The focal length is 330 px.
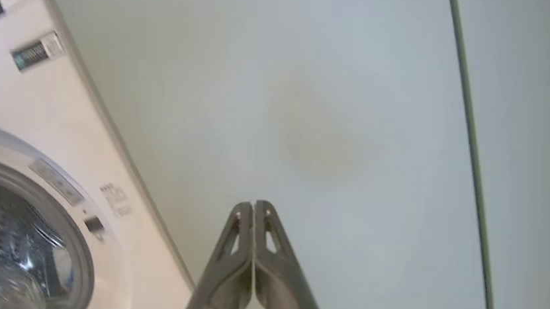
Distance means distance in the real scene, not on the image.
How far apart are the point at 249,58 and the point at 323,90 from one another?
0.091 meters

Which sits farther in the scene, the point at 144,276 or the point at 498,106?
the point at 144,276

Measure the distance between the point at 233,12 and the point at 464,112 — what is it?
11.31 inches

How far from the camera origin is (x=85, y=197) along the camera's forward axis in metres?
0.425

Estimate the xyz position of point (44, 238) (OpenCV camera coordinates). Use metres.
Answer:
(-0.360, 0.131, 0.471)

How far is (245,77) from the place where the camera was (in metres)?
0.368

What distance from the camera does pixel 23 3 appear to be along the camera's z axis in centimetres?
33.9

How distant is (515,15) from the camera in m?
0.356

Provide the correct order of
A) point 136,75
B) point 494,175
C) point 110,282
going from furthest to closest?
point 110,282 > point 494,175 > point 136,75

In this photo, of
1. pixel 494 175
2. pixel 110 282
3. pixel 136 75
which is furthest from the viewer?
pixel 110 282

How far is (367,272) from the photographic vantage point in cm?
45.9

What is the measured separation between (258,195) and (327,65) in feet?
0.581

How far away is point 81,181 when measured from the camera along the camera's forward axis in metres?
0.399

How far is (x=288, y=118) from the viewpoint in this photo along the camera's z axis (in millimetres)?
386

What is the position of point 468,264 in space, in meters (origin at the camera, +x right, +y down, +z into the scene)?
(0.273, 0.155, 0.459)

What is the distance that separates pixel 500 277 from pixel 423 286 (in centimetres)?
11.0

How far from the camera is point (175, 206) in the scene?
416 mm

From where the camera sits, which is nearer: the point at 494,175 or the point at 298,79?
the point at 298,79

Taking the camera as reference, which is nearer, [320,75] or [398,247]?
[320,75]

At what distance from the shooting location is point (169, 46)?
0.354m

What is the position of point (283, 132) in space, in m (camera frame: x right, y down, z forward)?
(0.009, -0.026, 0.390)

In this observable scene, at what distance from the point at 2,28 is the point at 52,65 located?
0.069 metres

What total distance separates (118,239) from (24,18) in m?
0.290
